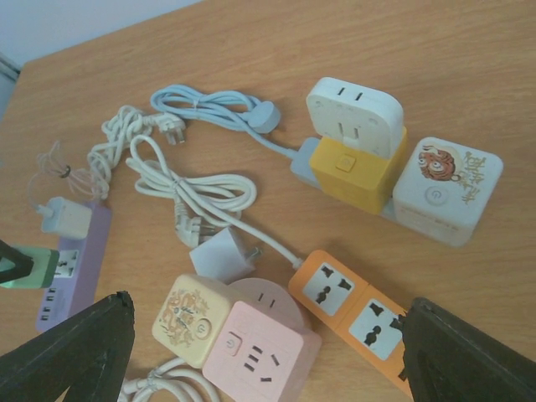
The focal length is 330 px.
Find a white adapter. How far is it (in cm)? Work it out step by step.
Location: (360, 116)
Edge pixels: (306, 100), (402, 131)
Apparent span = √((402 − 306)² + (131 − 100)²) = 101 px
Real span ≈ 6.8 cm
Depth = focal length × real span ÷ apparent span = 330 × 6.8 ÷ 101 = 22.2 cm
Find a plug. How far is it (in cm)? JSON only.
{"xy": [270, 356], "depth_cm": 22.2}
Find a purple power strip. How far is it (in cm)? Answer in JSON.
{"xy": [69, 293], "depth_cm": 38.0}
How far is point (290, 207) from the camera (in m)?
0.355
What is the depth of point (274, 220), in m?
0.356
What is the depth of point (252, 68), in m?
0.452
